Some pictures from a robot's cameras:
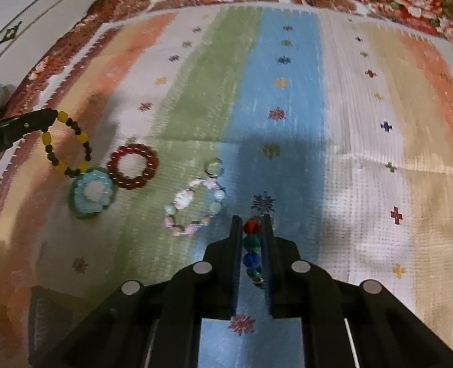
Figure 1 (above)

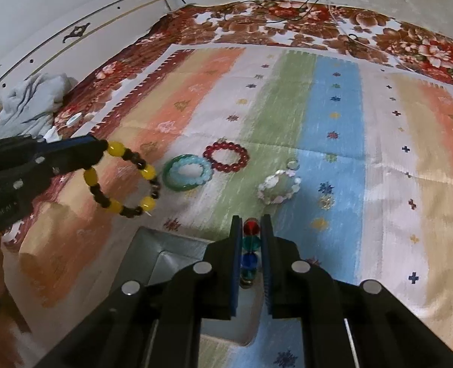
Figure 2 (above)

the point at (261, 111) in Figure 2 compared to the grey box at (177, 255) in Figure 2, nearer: The grey box at (177, 255) in Figure 2
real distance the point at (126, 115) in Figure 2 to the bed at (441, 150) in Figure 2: 702 millimeters
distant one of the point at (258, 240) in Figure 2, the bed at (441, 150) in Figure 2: The bed at (441, 150) in Figure 2
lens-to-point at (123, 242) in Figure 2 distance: 304 millimeters
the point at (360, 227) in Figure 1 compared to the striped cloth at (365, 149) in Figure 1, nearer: The point at (360, 227) in Figure 1
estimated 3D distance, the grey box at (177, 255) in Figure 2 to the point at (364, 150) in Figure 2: 333 millimeters
